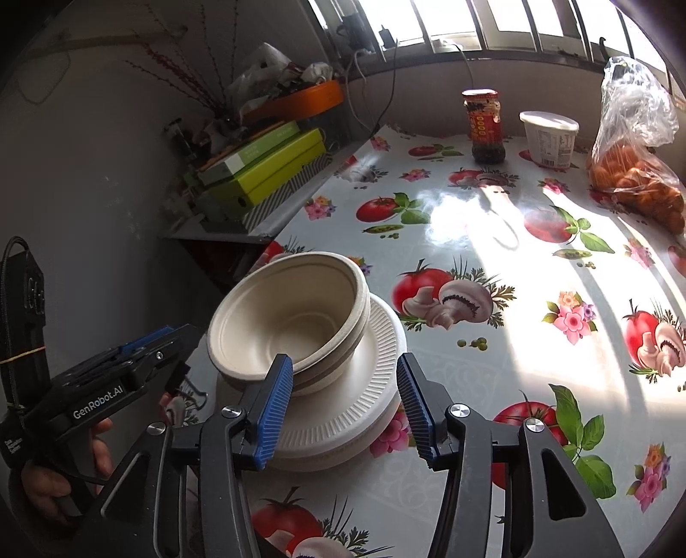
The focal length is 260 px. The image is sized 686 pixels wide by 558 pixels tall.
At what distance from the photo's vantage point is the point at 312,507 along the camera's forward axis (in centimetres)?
14.7

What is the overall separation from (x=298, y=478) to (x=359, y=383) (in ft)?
0.308

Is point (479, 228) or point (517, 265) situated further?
point (479, 228)

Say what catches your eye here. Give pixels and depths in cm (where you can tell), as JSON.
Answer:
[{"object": "white tub", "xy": [549, 137]}, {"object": "sauce jar", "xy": [485, 125], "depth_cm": 33.3}, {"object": "table", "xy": [472, 365], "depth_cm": 18.4}]

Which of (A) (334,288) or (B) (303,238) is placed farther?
(B) (303,238)

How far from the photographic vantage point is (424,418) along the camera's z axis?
7.7cm

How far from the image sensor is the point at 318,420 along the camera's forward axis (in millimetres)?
173

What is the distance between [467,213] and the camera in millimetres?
307

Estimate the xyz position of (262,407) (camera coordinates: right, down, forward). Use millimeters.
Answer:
(-27, 39, 80)

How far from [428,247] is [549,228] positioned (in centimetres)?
16.2

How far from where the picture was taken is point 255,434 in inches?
2.77

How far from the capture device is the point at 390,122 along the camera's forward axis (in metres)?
0.567

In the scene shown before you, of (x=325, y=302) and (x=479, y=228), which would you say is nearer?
(x=325, y=302)

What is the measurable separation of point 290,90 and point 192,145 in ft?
1.801

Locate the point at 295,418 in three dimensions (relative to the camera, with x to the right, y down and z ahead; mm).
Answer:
(-36, 97, 183)

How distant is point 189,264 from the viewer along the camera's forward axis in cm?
99.5

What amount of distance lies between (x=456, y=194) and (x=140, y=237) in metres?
1.051

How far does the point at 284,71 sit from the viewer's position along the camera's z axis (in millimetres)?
541
